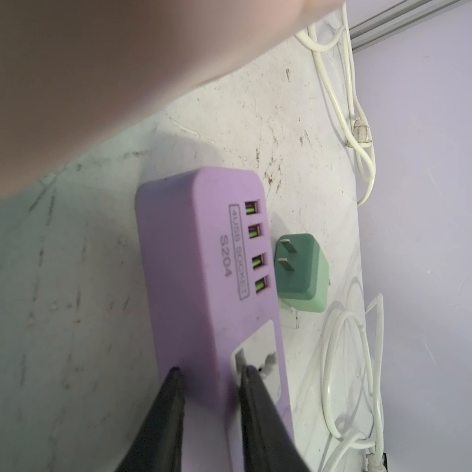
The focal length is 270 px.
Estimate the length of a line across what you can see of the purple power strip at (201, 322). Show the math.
Actual span ≈ 5.4 cm
Edges: (152, 329), (278, 312)
Span in pixels = sqrt((278 - 152)^2 + (329 - 312)^2) = 127 px
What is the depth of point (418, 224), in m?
0.458
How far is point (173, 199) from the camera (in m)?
0.089
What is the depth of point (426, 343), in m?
0.444
